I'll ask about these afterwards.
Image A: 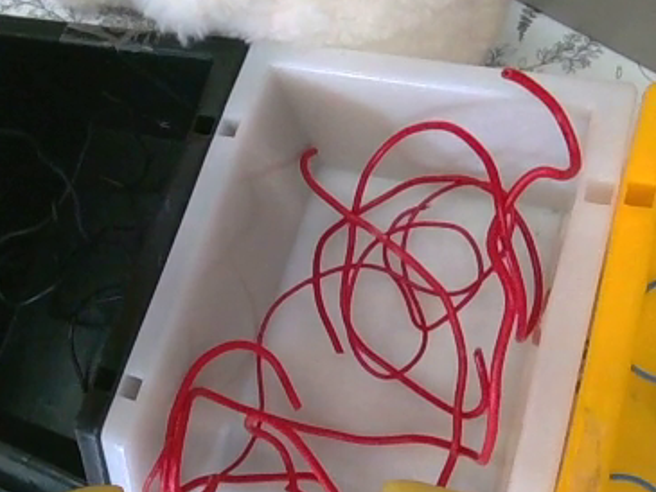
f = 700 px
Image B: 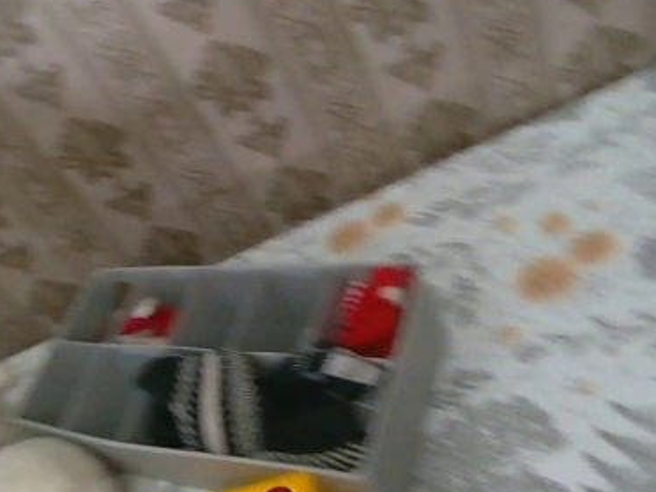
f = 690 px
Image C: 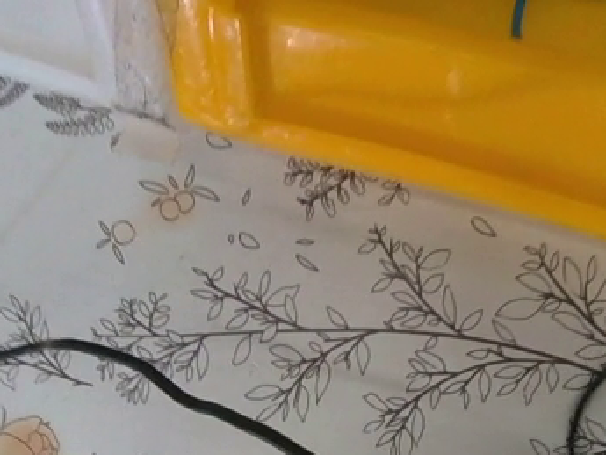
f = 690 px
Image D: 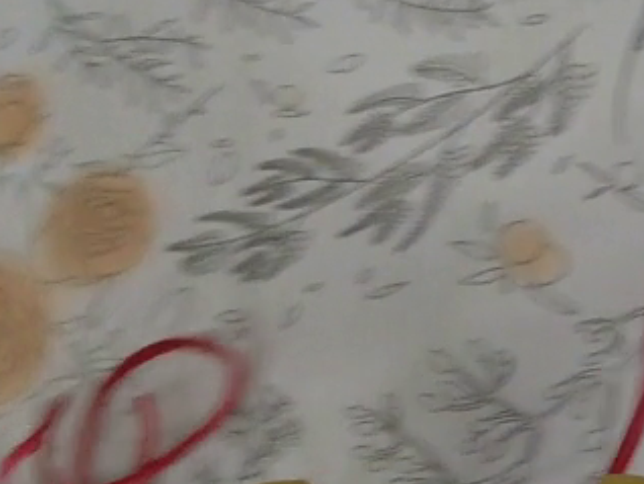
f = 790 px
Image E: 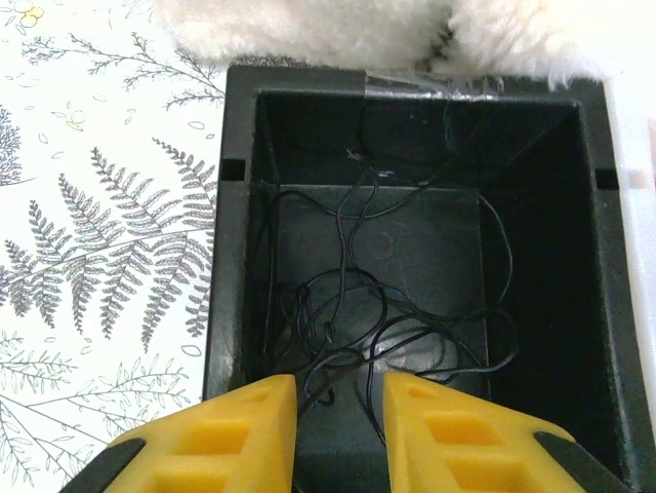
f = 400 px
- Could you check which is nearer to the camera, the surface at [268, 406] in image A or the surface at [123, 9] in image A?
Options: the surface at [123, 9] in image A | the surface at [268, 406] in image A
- the surface at [268, 406] in image A
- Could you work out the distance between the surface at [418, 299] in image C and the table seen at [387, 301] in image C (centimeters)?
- 0.7 cm
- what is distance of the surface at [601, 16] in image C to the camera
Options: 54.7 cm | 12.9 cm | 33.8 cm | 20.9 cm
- 12.9 cm
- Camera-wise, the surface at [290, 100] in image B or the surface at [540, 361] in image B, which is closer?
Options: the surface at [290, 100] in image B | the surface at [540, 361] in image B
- the surface at [540, 361] in image B
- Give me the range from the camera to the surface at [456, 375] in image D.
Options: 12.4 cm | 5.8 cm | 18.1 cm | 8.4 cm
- 18.1 cm
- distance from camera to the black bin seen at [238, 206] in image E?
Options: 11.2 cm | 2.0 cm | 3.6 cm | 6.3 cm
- 11.2 cm
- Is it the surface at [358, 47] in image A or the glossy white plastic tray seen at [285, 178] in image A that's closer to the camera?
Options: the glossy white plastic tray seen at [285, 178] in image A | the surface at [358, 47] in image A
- the surface at [358, 47] in image A
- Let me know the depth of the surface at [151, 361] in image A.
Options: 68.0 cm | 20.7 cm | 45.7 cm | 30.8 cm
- 20.7 cm
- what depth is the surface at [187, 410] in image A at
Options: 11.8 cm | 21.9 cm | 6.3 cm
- 21.9 cm
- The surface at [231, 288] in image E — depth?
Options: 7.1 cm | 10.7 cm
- 10.7 cm
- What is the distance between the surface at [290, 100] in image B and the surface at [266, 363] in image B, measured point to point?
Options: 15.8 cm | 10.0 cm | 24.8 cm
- 24.8 cm
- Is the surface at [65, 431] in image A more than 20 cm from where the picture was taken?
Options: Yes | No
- Yes
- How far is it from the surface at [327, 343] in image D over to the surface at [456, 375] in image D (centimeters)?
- 3.1 cm
